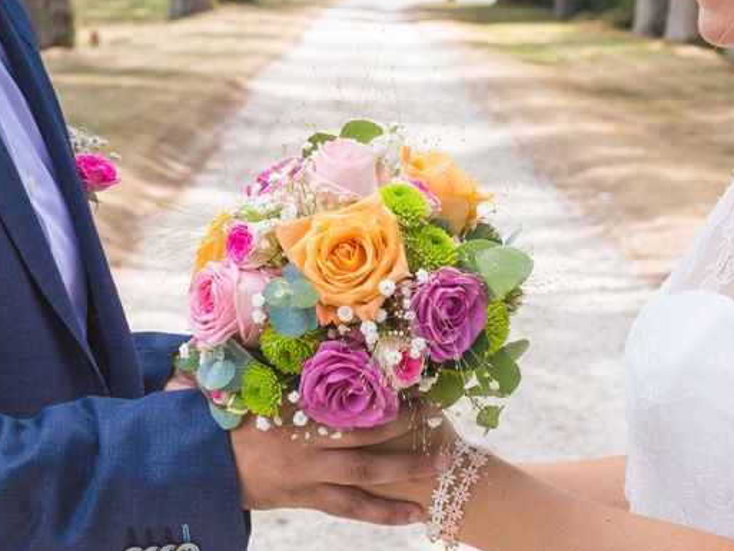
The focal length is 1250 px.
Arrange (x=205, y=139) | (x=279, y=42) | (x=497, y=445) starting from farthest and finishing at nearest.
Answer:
(x=279, y=42) > (x=205, y=139) > (x=497, y=445)

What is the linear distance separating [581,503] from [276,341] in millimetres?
656

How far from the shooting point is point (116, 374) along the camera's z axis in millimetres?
2526

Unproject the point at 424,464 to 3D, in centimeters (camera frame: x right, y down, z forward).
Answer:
(10, 31, 209)

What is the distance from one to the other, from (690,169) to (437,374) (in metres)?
11.3

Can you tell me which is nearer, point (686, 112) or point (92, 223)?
point (92, 223)

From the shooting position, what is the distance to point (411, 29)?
31.4 m

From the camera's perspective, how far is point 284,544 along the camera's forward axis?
535 centimetres

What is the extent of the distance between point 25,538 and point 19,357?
331mm

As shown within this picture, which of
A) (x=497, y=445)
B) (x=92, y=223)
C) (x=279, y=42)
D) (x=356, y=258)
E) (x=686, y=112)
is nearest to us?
(x=356, y=258)

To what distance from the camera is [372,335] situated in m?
1.94

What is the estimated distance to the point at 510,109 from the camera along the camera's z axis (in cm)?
1726

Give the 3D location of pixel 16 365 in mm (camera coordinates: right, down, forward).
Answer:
(-606, 156, 2157)

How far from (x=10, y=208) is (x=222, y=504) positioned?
2.00 feet

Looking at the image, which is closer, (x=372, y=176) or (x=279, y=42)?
(x=372, y=176)

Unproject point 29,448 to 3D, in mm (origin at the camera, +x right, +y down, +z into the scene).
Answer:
(-534, 274, 1974)

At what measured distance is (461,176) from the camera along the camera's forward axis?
2181 millimetres

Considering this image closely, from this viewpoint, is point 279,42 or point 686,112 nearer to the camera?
point 686,112

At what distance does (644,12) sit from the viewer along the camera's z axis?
2947 centimetres

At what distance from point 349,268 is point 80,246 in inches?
30.2

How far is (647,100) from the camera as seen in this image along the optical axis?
18588mm

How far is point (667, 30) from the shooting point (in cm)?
2692

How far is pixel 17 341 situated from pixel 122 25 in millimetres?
29308
